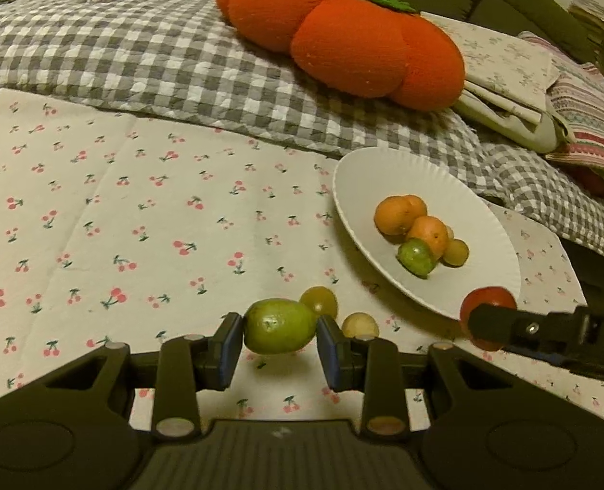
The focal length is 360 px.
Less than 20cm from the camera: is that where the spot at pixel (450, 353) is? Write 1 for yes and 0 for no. 1
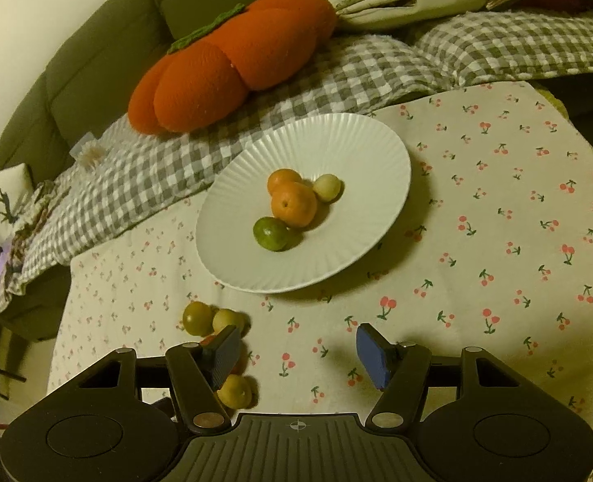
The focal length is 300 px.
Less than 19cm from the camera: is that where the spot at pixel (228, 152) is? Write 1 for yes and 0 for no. 0
